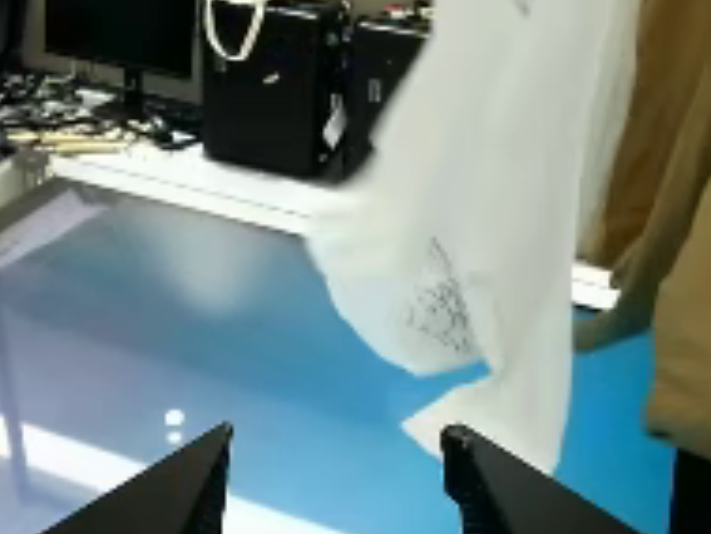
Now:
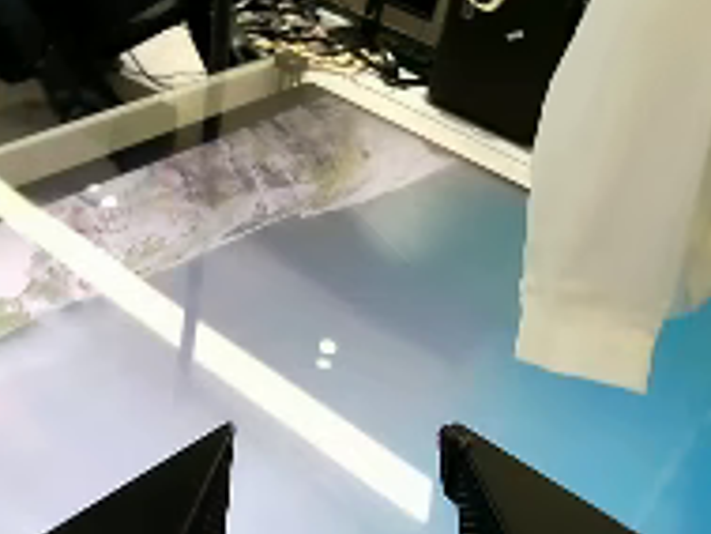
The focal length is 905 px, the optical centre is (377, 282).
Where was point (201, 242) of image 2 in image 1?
out of view
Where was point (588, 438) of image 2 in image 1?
[380, 489]
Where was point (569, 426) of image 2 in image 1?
[361, 483]
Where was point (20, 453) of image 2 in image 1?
out of view
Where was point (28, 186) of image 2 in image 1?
out of view
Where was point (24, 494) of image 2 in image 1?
out of view
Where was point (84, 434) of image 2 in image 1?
out of view
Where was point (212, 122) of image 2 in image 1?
out of view
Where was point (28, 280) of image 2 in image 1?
out of view
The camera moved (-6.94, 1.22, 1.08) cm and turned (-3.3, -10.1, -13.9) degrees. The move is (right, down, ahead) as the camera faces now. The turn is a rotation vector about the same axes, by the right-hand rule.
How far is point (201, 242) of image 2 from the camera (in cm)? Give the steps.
In image 1: out of view, so can't triangulate
Estimated depth ≈ 83.2 cm
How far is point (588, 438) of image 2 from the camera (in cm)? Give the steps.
In image 1: (380, 489)
Lens distortion: small
Without the rotation = (380, 489) rotated by (3.3, 10.1, 13.9) degrees = (495, 451)
Shift in x = 495 − 588 = -93 px
Pixels from centre = 495 − 377 = 118 px
Depth = (focal length × move right − pixels from centre × move ahead) ÷ shift = (905 × (-6.94) − 118 × 1.08) ÷ (-93) = (-6280.7 − 127.44) ÷ (-93) = -6408.14 ÷ (-93) = 68.9 cm
